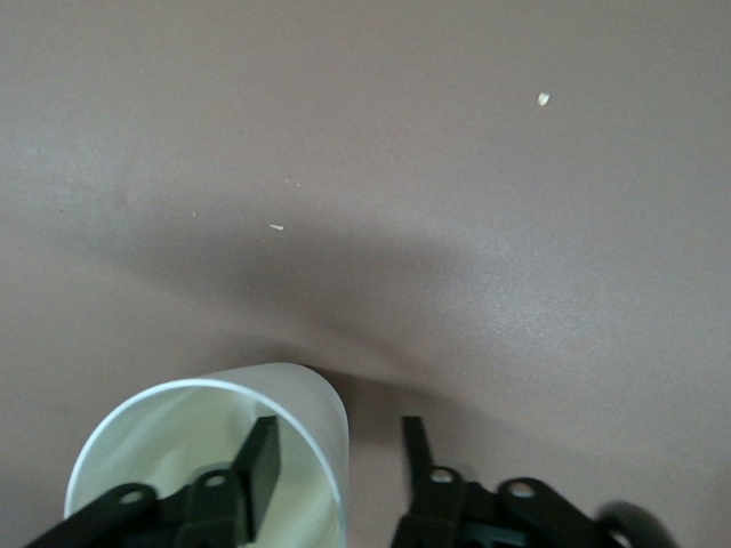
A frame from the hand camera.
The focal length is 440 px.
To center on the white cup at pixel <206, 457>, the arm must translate left.
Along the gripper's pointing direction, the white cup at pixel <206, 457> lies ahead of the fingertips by 1 centimetre.
